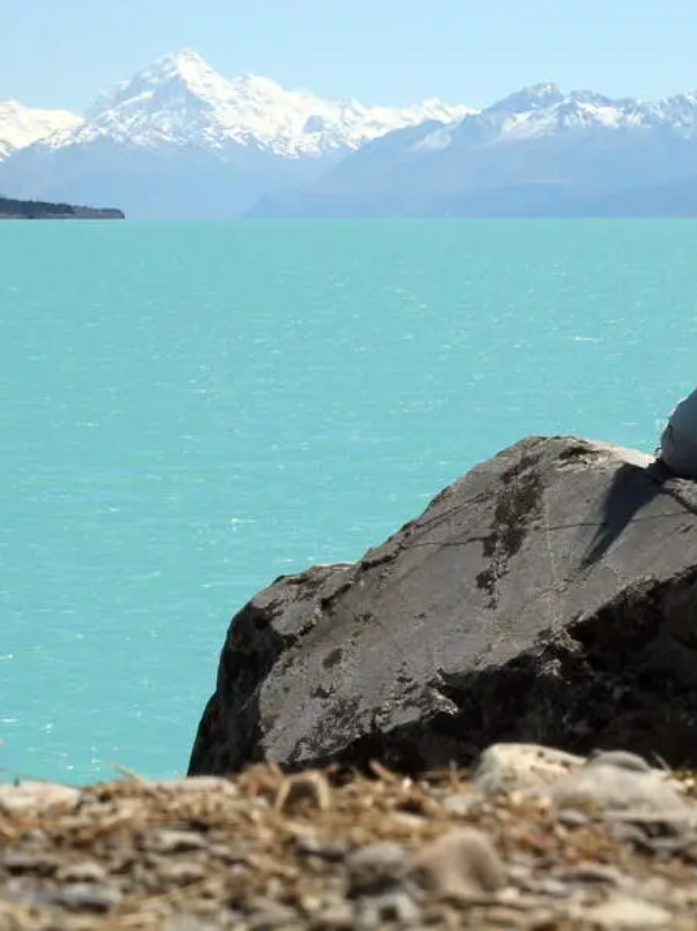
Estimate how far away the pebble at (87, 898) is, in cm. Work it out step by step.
Endpoints: (55, 896), (120, 899)
Actual span: about 10.9 cm
Span in the image = sqrt((120 - 55)^2 + (899 - 896)^2) = 65 px
Focal length: about 1920 px
Distance = focal length * actual span / span in the image = 1920 * 10.9 / 65 = 322.0 cm
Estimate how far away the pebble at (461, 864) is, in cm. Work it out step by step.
Endpoints: (415, 867), (505, 867)
Actual span: about 15.2 cm
Span in the image = 505 - 415 = 90 px
Distance = focal length * actual span / span in the image = 1920 * 15.2 / 90 = 324.3 cm
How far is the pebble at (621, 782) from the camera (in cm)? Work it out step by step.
Endpoints: (552, 788), (692, 809)
Actual span: about 29.0 cm
Span in the image = sqrt((692 - 552)^2 + (809 - 788)^2) = 142 px
Distance = focal length * actual span / span in the image = 1920 * 29.0 / 142 = 392.1 cm
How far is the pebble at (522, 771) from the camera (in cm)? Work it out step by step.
Endpoints: (476, 766), (583, 766)
Actual span: about 23.9 cm
Span in the image = 583 - 476 = 107 px
Distance = focal length * actual span / span in the image = 1920 * 23.9 / 107 = 428.9 cm
